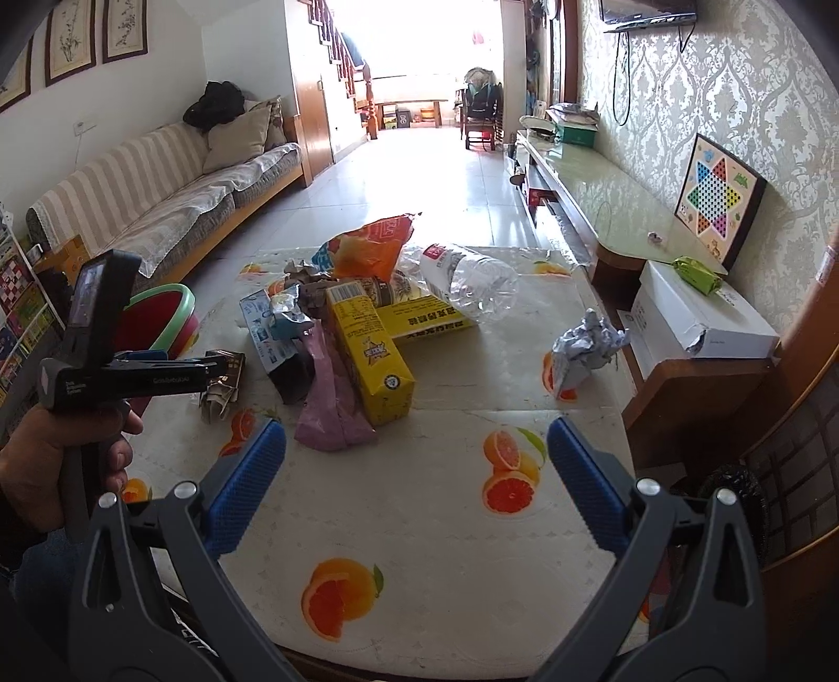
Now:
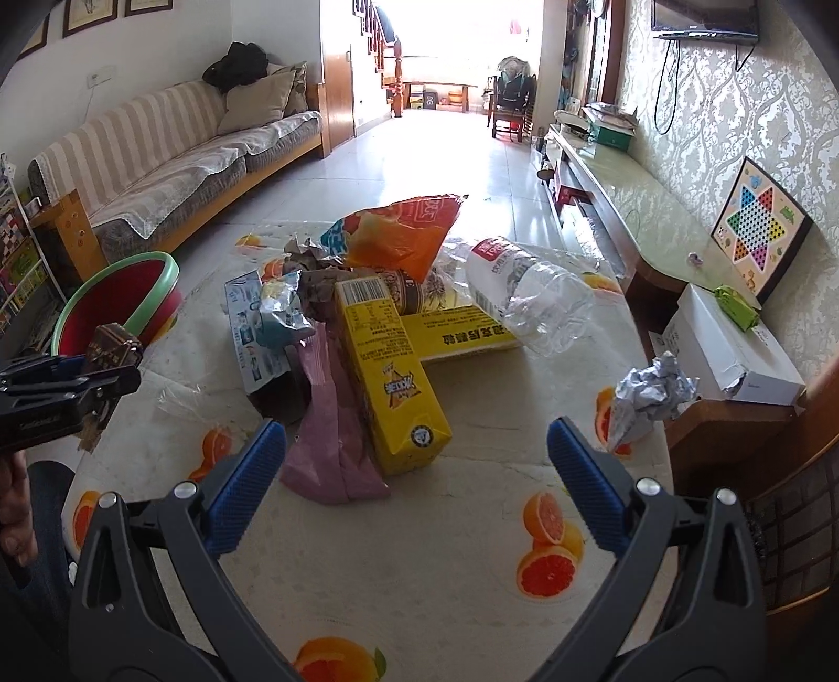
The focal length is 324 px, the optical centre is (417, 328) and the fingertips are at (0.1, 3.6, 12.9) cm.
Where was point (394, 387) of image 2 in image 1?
[371, 352]
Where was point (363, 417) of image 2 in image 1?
[353, 383]
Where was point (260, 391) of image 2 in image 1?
[277, 370]
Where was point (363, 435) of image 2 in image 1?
[354, 396]
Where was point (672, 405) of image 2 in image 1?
[602, 352]
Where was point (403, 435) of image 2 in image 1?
[379, 382]
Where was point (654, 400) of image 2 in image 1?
[582, 348]
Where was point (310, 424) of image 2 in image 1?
[315, 389]
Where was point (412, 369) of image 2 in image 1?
[384, 340]
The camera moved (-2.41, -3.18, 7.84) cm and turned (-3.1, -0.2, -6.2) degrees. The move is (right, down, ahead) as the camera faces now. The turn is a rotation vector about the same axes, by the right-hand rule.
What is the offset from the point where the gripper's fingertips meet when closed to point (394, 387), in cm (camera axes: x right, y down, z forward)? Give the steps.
Match in image 1: (371, 352)
Lens distortion: small
Corrected for the turn = (371, 352) rotated by (3.1, 0.2, 6.2) degrees = (371, 329)
Parallax in y = 329 − 387 = -58 px
Pixels from centre = 329 − 328 = 1 px
Depth = (focal length × move down − pixels from centre × move ahead) / parallax = (324 × (-3.18) − 1 × 7.84) / (-58) = (-1030.32 − 7.84) / (-58) = -1038.16 / (-58) = 17.9 cm
Right of the camera = (x − centre x) × depth / focal length = (394 − 417) × 17.9 / 324 = -1.3 cm
Down from the camera = (y − centre y) × depth / focal length = (387 − 328) × 17.9 / 324 = 3.3 cm
From the fingertips = (right, down, depth) − fingertips = (-1.3, 3.3, 17.9) − (0.1, 3.6, 12.9) = (-1.4, -0.3, 5.0) cm
Between the fingers? no
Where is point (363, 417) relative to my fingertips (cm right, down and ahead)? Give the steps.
Match in image 1: (353, 383)
Lens distortion: small
Corrected for the turn = (353, 383) rotated by (3.1, 0.2, 6.2) degrees = (350, 358)
Parallax in y = 358 − 417 = -59 px
Pixels from centre = 358 − 328 = 30 px
Depth = (focal length × move down − pixels from centre × move ahead) / parallax = (324 × (-3.18) − 30 × 7.84) / (-59) = (-1030.32 − 235.2) / (-59) = -1265.52 / (-59) = 21.4 cm
Right of the camera ≈ -3.7 cm
Down from the camera ≈ 6.1 cm
From the fingertips = (right, down, depth) − fingertips = (-3.7, 6.1, 21.4) − (0.1, 3.6, 12.9) = (-3.8, 2.5, 8.5) cm
Between the fingers? no
